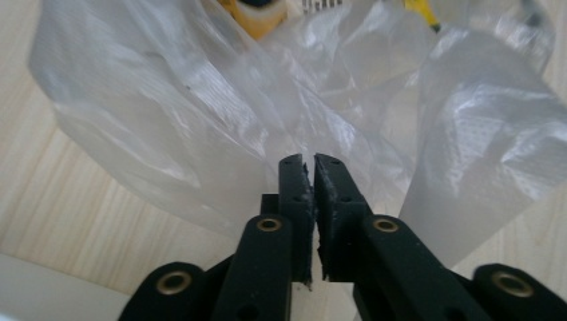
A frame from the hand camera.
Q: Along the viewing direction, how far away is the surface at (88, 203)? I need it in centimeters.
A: Approx. 18.0 cm
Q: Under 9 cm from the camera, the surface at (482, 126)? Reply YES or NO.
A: NO
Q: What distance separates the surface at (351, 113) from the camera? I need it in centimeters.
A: Approx. 17.8 cm
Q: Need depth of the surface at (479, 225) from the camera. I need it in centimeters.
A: Approx. 16.0 cm
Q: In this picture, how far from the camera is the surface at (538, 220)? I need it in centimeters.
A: Approx. 15.9 cm
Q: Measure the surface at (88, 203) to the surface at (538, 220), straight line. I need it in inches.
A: Approx. 10.3 in
